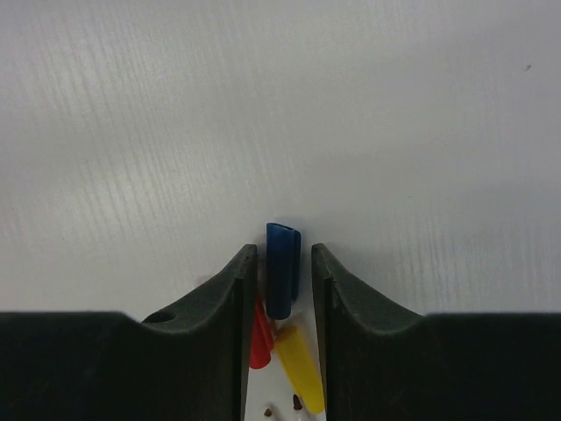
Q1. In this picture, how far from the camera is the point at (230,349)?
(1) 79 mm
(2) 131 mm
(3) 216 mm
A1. (1) 79 mm

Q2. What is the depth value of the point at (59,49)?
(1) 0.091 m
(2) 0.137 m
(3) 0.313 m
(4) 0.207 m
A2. (2) 0.137 m

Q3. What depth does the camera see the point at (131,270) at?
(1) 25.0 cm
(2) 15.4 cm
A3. (2) 15.4 cm

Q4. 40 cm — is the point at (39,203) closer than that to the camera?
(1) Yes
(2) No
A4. (1) Yes

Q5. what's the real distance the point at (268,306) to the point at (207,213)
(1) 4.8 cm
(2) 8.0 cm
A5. (1) 4.8 cm

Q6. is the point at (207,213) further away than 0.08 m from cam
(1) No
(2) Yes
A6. (2) Yes

